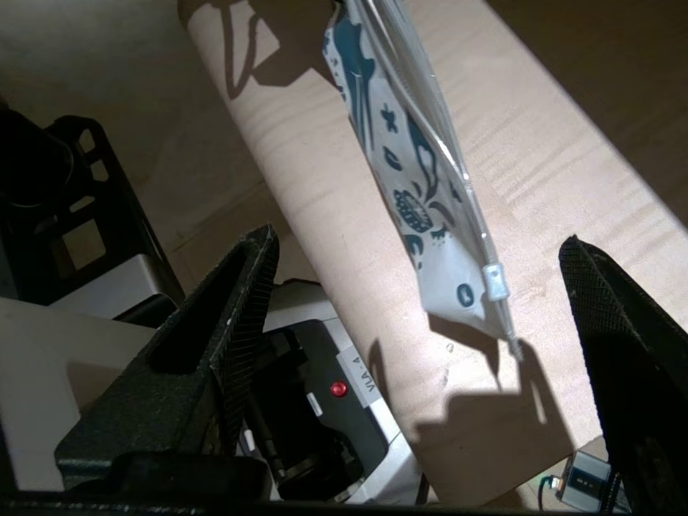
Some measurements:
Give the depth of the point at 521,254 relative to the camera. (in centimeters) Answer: It's about 27.7 cm away.
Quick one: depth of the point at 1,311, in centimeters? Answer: That's 27.5 cm.
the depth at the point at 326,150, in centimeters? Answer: 33.4 cm or so.
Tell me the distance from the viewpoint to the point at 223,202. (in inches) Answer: About 51.3 in.
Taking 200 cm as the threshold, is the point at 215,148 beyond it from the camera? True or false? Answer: false
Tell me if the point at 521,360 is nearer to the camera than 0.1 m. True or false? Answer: false
